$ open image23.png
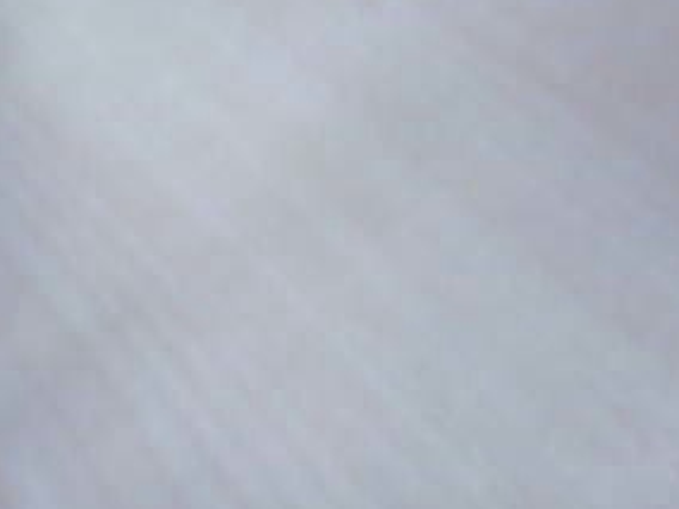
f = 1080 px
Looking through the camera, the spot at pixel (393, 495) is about 12 centimetres away.
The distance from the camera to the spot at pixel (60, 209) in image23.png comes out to 14 centimetres.
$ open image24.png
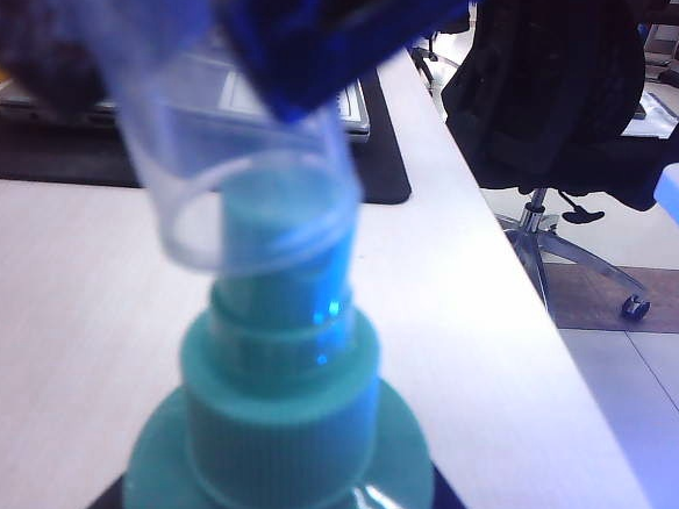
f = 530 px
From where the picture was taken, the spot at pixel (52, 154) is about 30 centimetres away.
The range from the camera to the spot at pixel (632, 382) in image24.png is 101 centimetres.
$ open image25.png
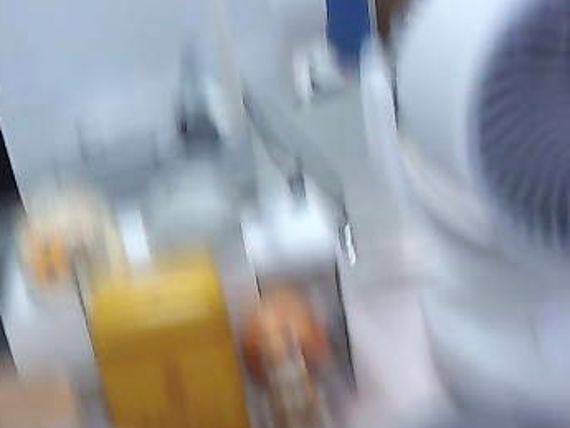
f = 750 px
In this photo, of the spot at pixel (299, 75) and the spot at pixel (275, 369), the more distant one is the spot at pixel (299, 75).
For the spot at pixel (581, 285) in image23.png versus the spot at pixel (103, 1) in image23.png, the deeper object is the spot at pixel (103, 1) in image23.png.
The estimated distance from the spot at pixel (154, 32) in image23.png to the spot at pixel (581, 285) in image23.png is 7 centimetres.
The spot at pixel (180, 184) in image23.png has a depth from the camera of 14 centimetres.
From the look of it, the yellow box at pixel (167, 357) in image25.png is 46 centimetres from the camera.
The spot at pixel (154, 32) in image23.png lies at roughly 15 centimetres from the camera.
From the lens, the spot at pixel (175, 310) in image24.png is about 21 centimetres away.
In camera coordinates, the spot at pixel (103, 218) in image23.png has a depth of 14 centimetres.
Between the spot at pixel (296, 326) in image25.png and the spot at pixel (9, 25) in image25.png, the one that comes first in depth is the spot at pixel (296, 326) in image25.png.
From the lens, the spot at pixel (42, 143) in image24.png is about 31 centimetres away.
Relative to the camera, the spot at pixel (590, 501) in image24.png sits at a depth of 16 centimetres.
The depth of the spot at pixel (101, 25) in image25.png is 73 centimetres.
